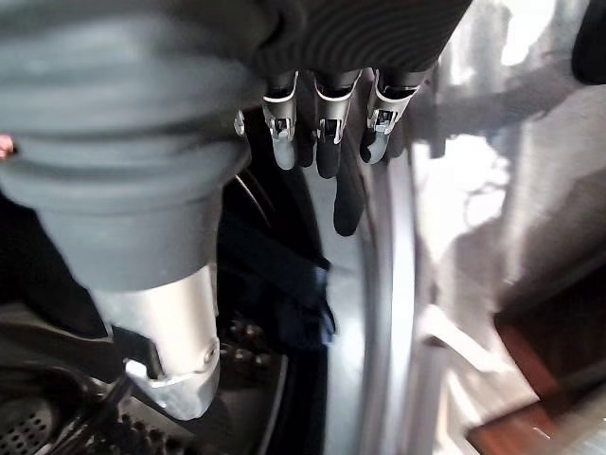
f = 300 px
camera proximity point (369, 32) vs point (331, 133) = point (369, 32)
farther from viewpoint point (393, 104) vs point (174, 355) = point (393, 104)
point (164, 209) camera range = 6.0cm
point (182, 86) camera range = 4.8cm
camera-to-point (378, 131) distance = 14.3cm
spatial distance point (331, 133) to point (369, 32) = 9.5cm
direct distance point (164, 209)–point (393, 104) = 10.8cm
